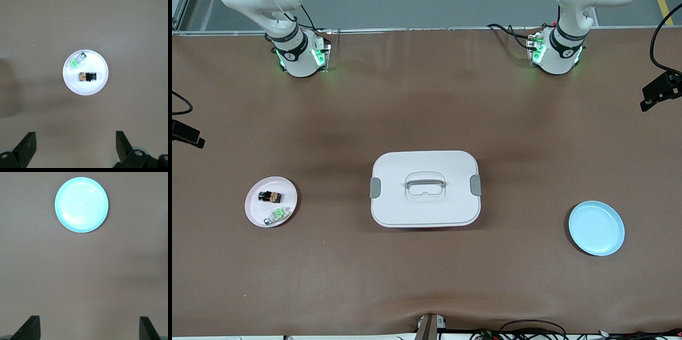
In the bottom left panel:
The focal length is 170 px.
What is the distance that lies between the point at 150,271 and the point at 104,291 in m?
0.191

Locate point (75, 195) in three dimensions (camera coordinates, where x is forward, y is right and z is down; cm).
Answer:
(60.0, -2.8, -21.0)

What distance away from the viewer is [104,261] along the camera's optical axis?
0.627 metres

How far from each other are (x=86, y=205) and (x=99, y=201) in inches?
1.80

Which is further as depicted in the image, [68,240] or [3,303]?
[3,303]

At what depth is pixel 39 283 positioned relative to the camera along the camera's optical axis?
665 mm

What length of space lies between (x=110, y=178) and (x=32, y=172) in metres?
0.272

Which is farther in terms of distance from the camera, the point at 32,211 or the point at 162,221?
the point at 32,211

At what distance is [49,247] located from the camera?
64.2 centimetres

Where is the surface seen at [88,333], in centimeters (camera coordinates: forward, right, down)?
(67.3, 1.7, 31.4)

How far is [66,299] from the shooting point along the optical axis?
2.176ft

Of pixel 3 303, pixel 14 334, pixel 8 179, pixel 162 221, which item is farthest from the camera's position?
pixel 3 303

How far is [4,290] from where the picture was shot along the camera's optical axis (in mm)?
684

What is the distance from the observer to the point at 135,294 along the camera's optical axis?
0.631 metres

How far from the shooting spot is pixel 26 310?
0.687 meters

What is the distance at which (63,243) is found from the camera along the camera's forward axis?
0.634 meters

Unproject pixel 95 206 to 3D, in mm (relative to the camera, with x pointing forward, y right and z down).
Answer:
(596, 43, -174)

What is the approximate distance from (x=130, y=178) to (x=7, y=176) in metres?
0.432

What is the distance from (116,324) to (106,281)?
0.187m

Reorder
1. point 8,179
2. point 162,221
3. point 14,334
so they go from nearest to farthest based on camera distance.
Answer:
point 14,334 → point 162,221 → point 8,179

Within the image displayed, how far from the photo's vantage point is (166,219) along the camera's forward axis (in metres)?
0.583

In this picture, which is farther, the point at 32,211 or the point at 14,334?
the point at 32,211

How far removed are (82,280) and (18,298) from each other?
26.2cm
